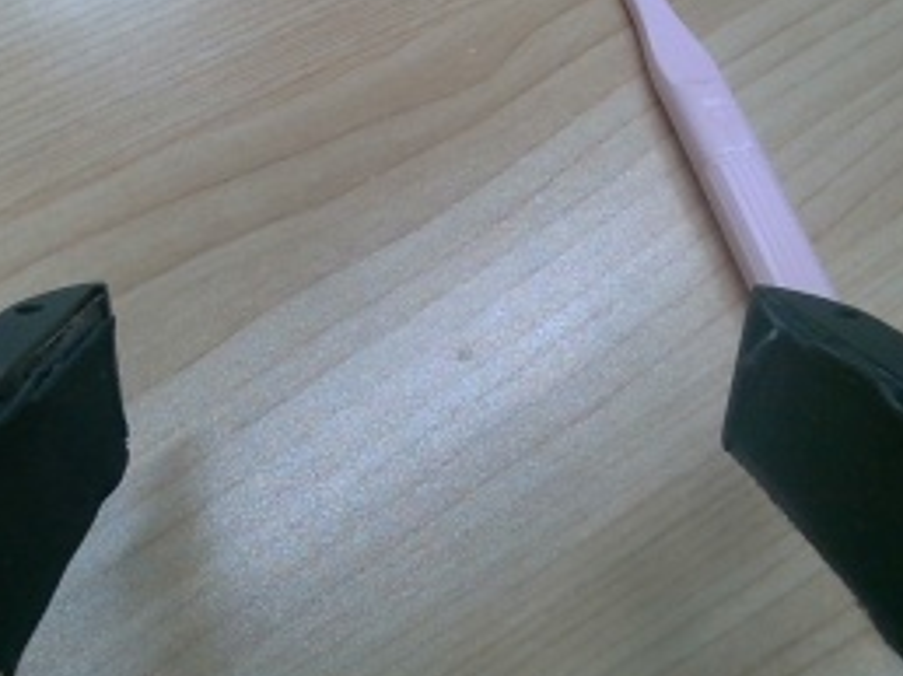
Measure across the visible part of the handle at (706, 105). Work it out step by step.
True size ≈ 1.2 cm
Edge pixels: (674, 122), (730, 93)
Size in pixels = √((730 - 674)² + (122 - 93)²) = 63 px
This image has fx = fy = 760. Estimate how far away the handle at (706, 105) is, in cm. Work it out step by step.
Distance from the camera = focal length · true size / size in pixels = 760 · 1.2 / 63 = 14.5 cm
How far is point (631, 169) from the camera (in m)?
0.147
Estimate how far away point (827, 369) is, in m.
0.081
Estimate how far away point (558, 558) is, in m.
0.115
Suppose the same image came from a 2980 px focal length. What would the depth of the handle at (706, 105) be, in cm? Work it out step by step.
Distance from the camera = focal length · true size / size in pixels = 2980 · 1.2 / 63 = 56.8 cm
